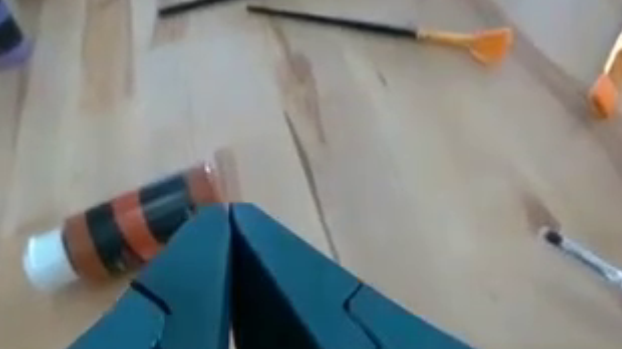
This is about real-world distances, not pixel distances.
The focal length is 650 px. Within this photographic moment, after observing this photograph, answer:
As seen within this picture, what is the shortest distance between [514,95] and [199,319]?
29.6 centimetres

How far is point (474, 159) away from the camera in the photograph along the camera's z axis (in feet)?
1.034

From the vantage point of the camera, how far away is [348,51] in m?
0.394

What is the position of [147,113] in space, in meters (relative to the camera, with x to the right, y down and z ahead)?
(-0.103, -0.038, 0.400)

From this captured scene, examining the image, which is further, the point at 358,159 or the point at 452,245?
the point at 358,159

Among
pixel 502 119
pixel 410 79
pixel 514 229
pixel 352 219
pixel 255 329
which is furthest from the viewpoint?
pixel 410 79

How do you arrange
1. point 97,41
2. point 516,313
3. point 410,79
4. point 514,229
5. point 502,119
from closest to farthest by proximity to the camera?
point 516,313, point 514,229, point 502,119, point 410,79, point 97,41

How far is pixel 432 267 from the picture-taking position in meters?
0.281

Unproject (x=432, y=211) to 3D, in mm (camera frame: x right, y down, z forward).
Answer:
(50, 15, 300)

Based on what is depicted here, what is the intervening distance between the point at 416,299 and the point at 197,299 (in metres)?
0.210

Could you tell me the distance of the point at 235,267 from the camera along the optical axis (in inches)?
3.55

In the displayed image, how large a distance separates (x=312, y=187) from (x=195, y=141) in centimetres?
8.3

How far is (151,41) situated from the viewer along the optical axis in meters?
0.460

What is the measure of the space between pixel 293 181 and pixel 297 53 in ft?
0.354

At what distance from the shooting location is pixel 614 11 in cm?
36.2

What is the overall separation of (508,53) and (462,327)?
0.162m

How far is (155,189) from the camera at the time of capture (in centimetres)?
30.5

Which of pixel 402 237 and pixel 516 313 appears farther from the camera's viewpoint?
pixel 402 237

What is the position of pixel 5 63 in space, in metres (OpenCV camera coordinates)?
(-0.245, -0.089, 0.484)

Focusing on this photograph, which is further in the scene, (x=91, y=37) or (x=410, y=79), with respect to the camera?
(x=91, y=37)

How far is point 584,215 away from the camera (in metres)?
0.283

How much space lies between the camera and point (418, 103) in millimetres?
348

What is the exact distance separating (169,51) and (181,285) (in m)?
0.391
